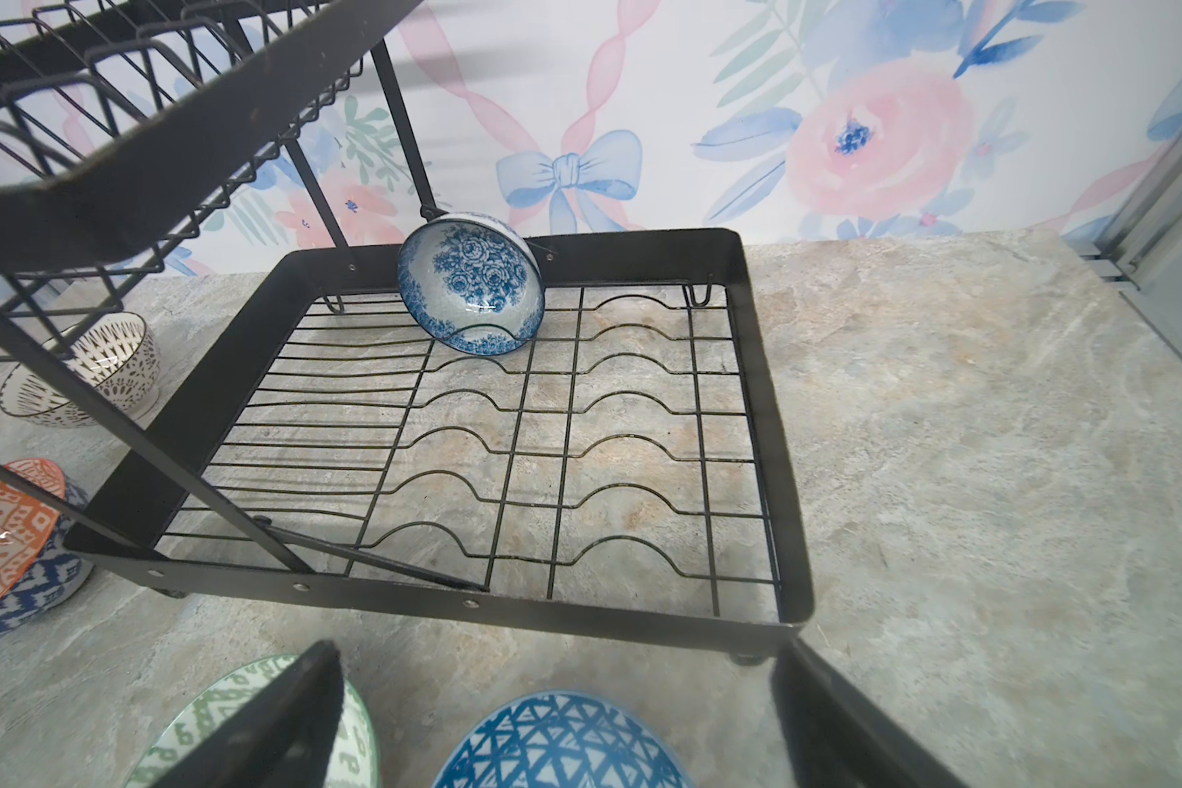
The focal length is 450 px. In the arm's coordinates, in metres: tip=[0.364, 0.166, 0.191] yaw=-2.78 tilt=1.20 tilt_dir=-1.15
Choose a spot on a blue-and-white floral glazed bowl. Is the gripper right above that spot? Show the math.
Blue-and-white floral glazed bowl: at (468, 269)
Where the gripper would land: (596, 756)
Error right in the picture ≈ -0.089 m
Error up in the picture ≈ 0.322 m
Picture right, in the arm's axes = (cos(yaw), sin(yaw)) = (cos(-2.78), sin(-2.78)) = (-0.935, -0.354)
Picture up, in the arm's axes = (-sin(yaw), cos(yaw)) = (0.354, -0.935)
Move = error right × picture right + error up × picture up = -0.089 × (-0.935, -0.354) + 0.322 × (0.354, -0.935) = (0.197, -0.270) m
Goal = tip + move = (0.364, 0.166) + (0.197, -0.270) = (0.561, -0.104) m
Length of the move = √(0.197² + (-0.270)²) = 0.334 m
Lined up (within 0.02 m)? 0.334 ≥ 0.02, so no
